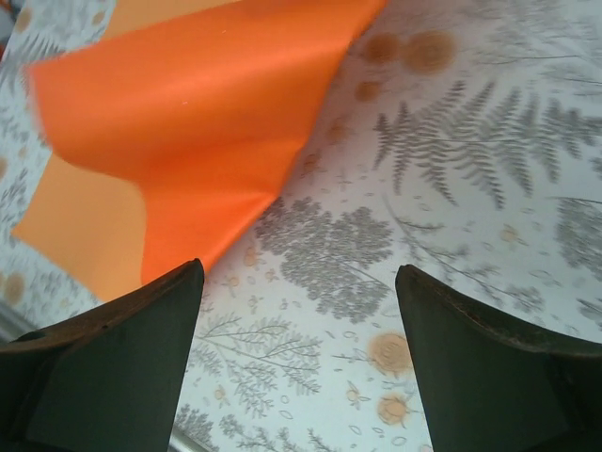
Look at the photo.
point [329, 231]/point [423, 339] closer to camera: Point [423, 339]
point [290, 136] depth value: 236 mm
point [76, 375] distance from lens: 68 mm
